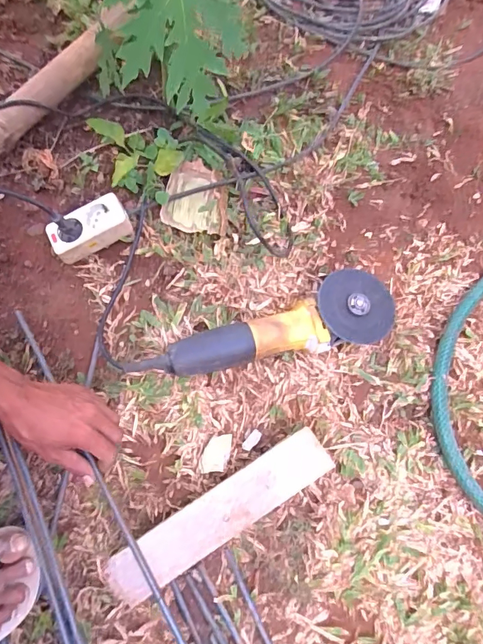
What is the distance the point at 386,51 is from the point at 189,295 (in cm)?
63.0

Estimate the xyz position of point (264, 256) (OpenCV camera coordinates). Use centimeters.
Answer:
(3.0, -9.8, 65.9)

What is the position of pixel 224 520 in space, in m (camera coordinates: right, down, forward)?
(-0.021, 0.226, 0.486)

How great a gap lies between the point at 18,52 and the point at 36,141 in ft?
0.66

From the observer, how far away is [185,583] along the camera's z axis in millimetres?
494

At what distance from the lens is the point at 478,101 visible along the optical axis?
861mm

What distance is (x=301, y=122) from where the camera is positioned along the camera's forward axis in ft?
2.50

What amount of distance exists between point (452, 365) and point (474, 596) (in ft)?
0.93

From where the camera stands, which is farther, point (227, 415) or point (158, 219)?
point (158, 219)

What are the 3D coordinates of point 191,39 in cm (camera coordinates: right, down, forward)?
(-5.7, -30.3, 46.9)

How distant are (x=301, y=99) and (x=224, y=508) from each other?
67.3 centimetres

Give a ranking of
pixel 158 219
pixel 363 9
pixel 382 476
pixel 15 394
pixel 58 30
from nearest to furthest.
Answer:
pixel 15 394, pixel 382 476, pixel 158 219, pixel 58 30, pixel 363 9

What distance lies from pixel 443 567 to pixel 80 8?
101.8 centimetres

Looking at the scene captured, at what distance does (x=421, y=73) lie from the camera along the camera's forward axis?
86.8 centimetres

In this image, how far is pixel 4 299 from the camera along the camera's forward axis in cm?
59.1

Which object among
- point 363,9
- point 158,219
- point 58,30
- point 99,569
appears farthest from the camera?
point 363,9

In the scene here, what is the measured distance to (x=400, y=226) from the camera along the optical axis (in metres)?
0.73

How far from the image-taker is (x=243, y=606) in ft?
1.60

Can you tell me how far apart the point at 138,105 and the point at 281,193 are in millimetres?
276

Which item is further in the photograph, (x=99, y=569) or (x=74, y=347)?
(x=74, y=347)

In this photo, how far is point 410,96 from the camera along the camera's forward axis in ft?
2.79

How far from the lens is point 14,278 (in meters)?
0.61

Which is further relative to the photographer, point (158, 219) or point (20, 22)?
point (20, 22)
